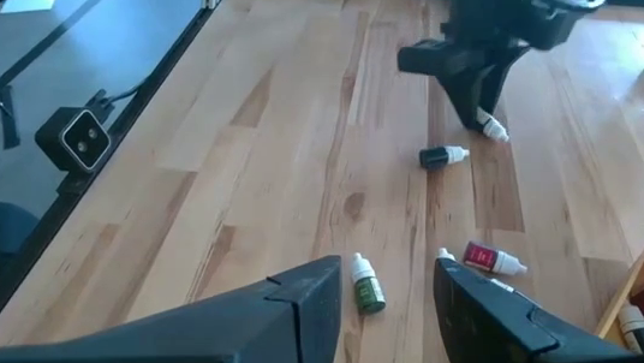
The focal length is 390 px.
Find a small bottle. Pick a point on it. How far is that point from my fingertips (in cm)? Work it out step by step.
Where the fingertips would meet: pixel (393, 273), depth: about 10.9 cm
Small bottle: pixel (370, 301), depth: about 29.0 cm
Forward = object depth - fingertip depth = 29.0 - 10.9 = 18.1 cm
Right of the fingertips: about 0.1 cm
Down from the fingertips: about 5.1 cm
Straight-line distance = sqrt(forward^2 + right^2 + down^2) = sqrt(18.1^2 + 0.1^2 + 5.1^2) = 18.8 cm
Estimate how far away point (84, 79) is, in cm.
168.8
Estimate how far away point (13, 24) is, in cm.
192.2
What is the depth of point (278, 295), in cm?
7.1
